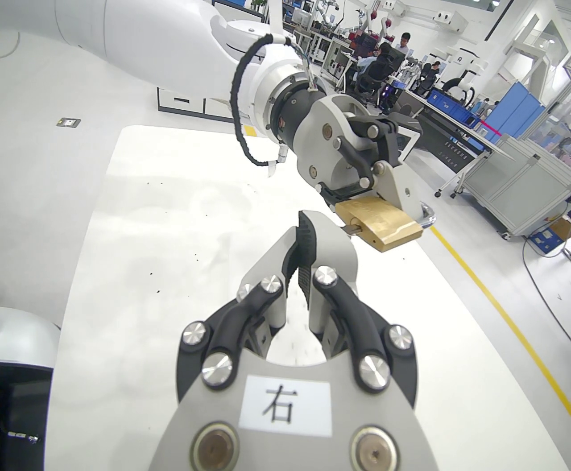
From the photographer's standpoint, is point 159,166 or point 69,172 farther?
point 69,172

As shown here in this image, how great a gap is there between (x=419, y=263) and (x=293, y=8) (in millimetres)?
6369

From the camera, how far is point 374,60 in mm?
3650

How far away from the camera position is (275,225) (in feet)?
1.277

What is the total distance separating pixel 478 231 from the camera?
7.317 ft

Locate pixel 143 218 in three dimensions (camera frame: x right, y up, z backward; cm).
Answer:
(-23.3, 0.9, -32.9)

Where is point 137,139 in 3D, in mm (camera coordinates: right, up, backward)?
(-348, 191, -463)

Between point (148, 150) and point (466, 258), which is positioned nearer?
point (148, 150)

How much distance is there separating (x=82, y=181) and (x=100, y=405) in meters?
1.522

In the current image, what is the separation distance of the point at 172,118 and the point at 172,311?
2.198 metres

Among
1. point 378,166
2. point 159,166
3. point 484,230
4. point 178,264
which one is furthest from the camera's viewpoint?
point 484,230

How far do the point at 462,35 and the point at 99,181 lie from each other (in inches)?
294.44

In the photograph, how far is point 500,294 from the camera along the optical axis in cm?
161.7

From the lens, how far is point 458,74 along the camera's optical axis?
316.0 cm

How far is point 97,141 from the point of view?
144.1cm

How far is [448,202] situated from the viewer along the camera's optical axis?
98.64 inches

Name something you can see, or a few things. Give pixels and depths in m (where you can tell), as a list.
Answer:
- padlock (385, 224): 0.137 m
- small silver key (350, 229)

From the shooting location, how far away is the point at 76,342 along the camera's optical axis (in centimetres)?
20.1
